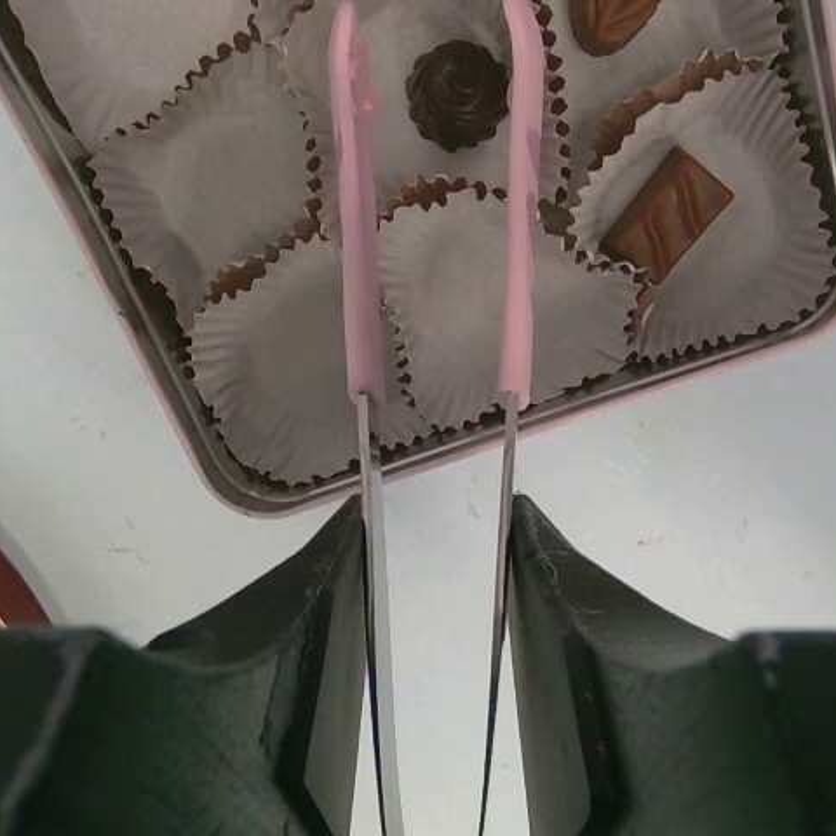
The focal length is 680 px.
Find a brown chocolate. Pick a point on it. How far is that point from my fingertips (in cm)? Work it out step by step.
Where the fingertips would meet: at (439, 504), depth: about 14.9 cm
Brown chocolate: at (680, 199), depth: about 19.0 cm
Forward = object depth - fingertip depth = 19.0 - 14.9 = 4.1 cm
Right of the fingertips: about 6.7 cm
Down from the fingertips: about -8.0 cm
Straight-line distance = sqrt(forward^2 + right^2 + down^2) = sqrt(4.1^2 + 6.7^2 + (-8.0)^2) = 11.2 cm
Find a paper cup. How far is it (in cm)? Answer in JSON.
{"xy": [444, 239], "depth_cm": 19.5}
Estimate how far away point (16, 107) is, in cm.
16.2
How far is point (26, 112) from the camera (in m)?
0.17
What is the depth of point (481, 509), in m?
0.25
